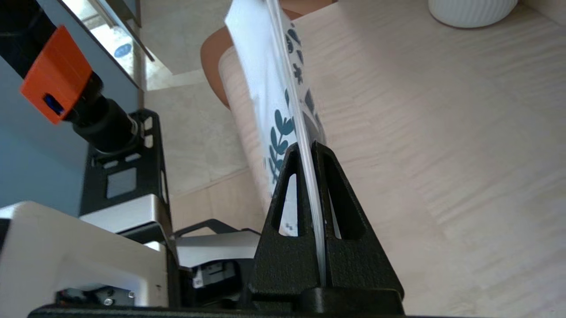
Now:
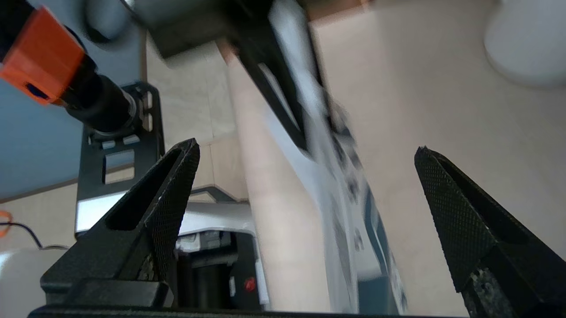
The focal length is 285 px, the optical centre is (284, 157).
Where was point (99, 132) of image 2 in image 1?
[103, 152]
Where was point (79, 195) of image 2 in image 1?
[82, 210]
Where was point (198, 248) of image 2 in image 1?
[201, 283]
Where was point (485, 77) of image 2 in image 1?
[435, 32]
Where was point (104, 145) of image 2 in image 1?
[106, 165]
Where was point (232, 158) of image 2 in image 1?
[231, 198]
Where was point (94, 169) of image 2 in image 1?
[97, 187]
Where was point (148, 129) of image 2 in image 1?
[149, 146]
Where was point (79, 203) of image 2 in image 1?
[81, 217]
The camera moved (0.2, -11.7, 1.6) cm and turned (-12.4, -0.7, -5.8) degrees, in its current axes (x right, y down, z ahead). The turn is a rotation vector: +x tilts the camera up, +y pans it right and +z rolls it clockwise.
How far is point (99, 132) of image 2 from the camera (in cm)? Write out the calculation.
Same point in image 1: (103, 152)
Lens distortion: small
With the camera's turn undone = (103, 152) rotated by (12.4, 0.7, 5.8) degrees = (106, 71)
Disparity in y = 71 − 132 = -61 px
Pixels from centre = 71 − 157 = -86 px
Depth = (focal length × move down − pixels from centre × move ahead) / disparity = (285 × (-11.7) − (-86) × 1.6) / (-61) = (-3334.5 − (-137.6)) / (-61) = -3196.9 / (-61) = 52.4 cm
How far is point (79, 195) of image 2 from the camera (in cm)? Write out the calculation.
Same point in image 1: (82, 210)
Lens distortion: small
With the camera's turn undone = (82, 210) rotated by (12.4, 0.7, 5.8) degrees = (88, 128)
Disparity in y = 128 − 195 = -67 px
Pixels from centre = 128 − 157 = -29 px
Depth = (focal length × move down − pixels from centre × move ahead) / disparity = (285 × (-11.7) − (-29) × 1.6) / (-67) = (-3334.5 − (-46.4)) / (-67) = -3288.1 / (-67) = 49.1 cm
